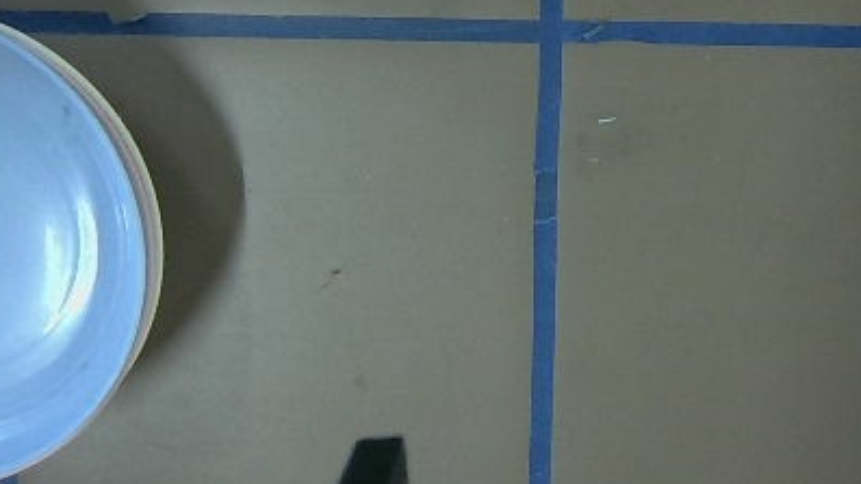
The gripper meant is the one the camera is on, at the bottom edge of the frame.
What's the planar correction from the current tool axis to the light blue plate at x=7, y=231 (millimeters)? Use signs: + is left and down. (257, 24)
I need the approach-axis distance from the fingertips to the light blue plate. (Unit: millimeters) 276
